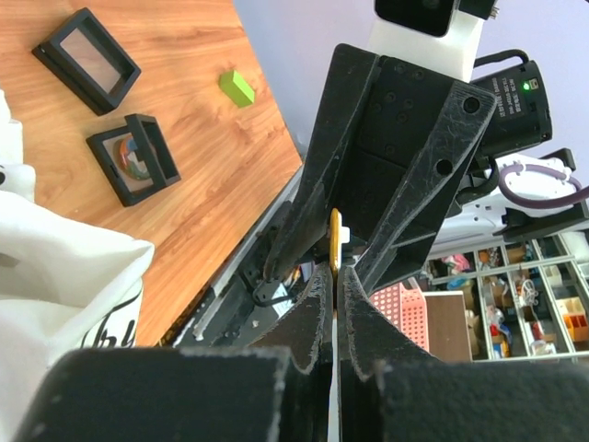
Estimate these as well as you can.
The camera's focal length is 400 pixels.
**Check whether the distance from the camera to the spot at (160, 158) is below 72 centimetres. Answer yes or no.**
yes

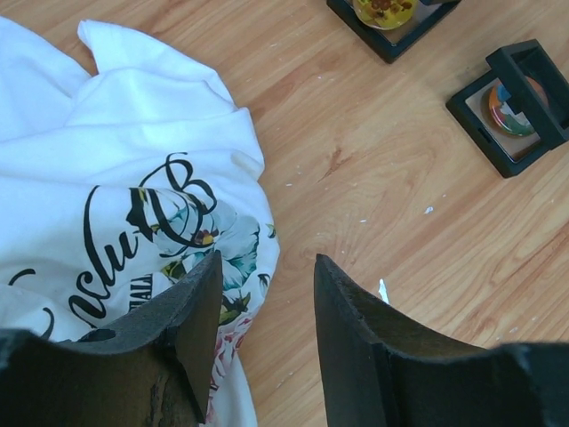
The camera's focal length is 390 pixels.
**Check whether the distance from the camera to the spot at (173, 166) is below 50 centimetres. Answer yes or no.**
yes

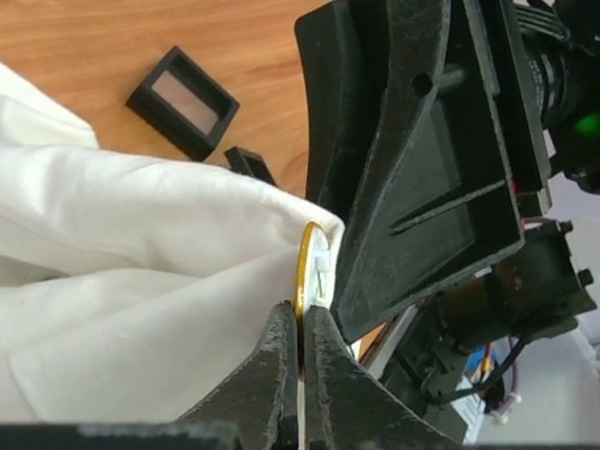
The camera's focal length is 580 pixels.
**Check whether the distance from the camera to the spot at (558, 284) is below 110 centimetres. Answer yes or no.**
yes

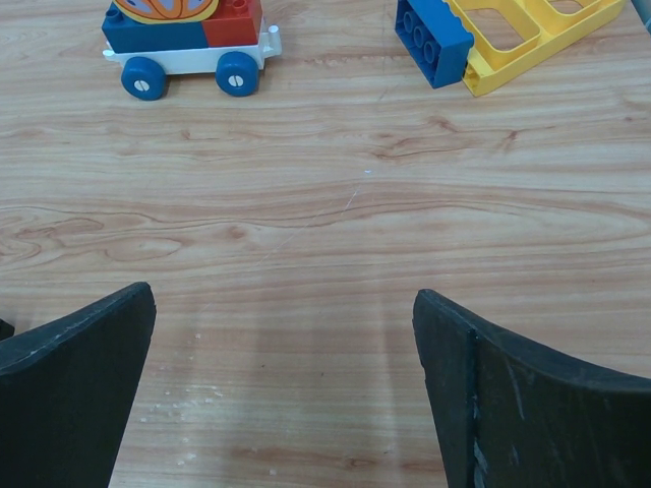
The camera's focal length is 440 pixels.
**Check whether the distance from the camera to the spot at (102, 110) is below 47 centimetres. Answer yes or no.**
yes

